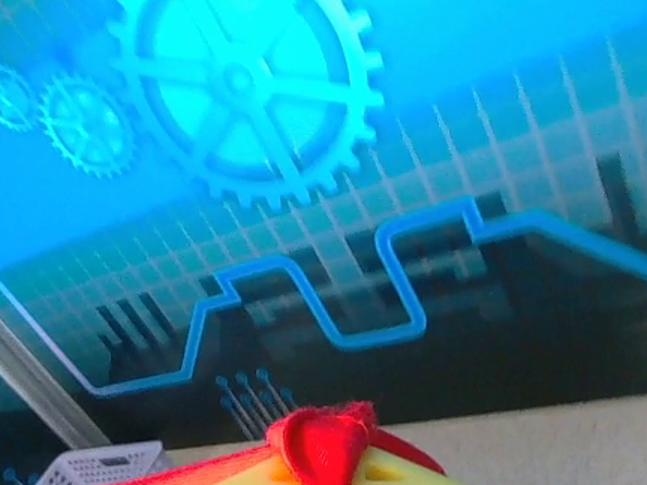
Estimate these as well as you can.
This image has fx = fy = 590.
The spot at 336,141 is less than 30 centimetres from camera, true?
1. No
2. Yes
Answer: 1. No
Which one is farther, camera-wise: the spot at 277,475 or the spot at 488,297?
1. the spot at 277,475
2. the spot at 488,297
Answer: 2. the spot at 488,297
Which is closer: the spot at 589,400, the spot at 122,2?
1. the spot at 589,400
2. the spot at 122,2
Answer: 2. the spot at 122,2
